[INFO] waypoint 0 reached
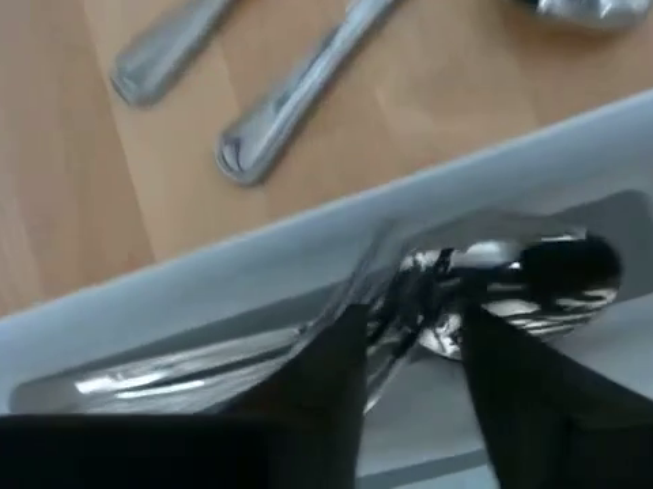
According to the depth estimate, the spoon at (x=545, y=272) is 10.6 cm from the camera.
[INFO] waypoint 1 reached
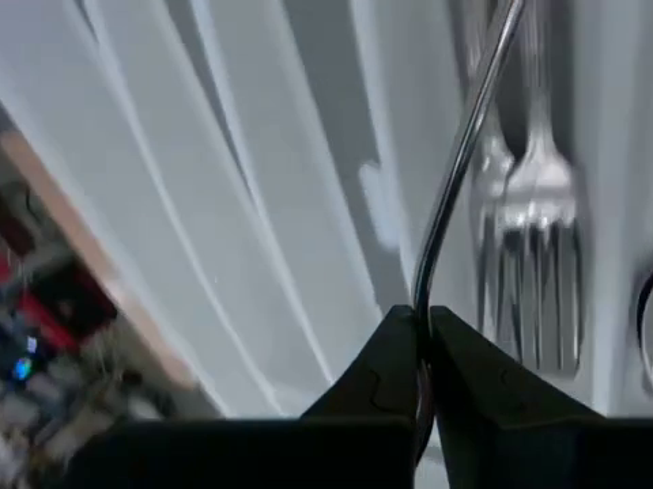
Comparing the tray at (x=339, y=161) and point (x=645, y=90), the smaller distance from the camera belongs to point (x=645, y=90).
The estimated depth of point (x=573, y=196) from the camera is 14.0 cm.
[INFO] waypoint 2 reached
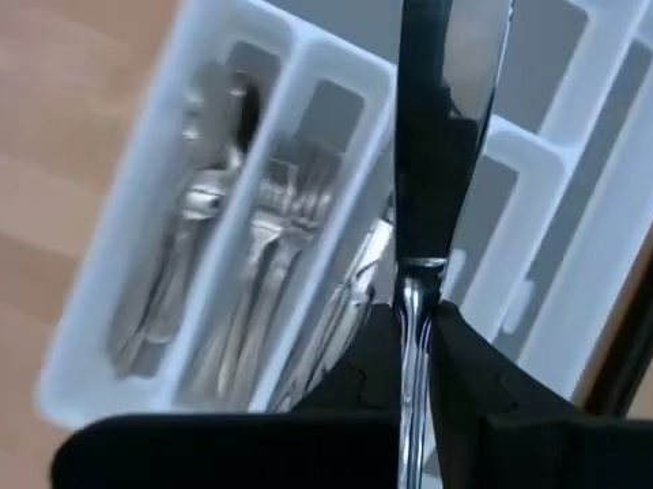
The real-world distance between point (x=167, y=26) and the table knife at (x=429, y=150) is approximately 26.6 cm.
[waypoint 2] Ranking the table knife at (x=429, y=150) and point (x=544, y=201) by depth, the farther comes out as point (x=544, y=201).
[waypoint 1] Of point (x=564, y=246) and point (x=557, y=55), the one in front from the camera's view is point (x=557, y=55).
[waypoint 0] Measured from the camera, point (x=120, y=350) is 16.3 cm away.
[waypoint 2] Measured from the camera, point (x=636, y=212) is 27.6 cm away.
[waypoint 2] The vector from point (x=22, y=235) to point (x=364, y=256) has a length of 22.4 cm.
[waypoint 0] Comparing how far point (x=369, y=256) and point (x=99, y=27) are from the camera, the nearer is point (x=369, y=256).
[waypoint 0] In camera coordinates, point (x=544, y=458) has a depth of 6.5 cm.
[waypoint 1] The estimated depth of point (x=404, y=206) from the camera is 18.1 cm.
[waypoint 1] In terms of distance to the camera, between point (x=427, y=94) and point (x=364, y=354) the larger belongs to point (x=427, y=94).
